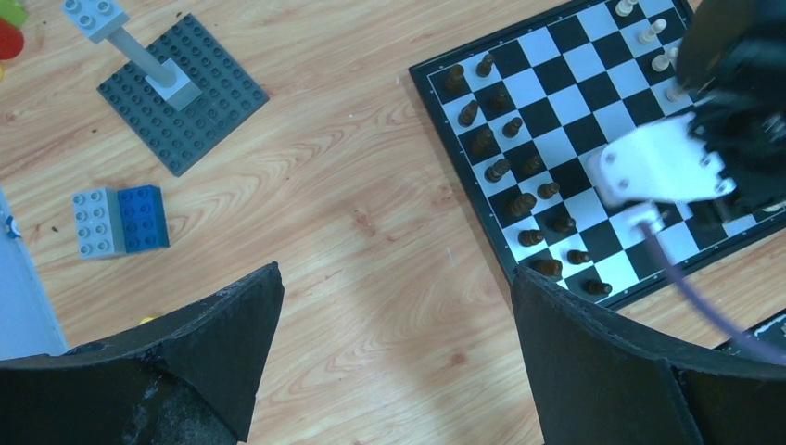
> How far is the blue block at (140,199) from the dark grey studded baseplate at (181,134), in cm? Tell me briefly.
Around 7.8 cm.
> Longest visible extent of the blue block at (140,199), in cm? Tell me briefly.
I'd say 6.3 cm.
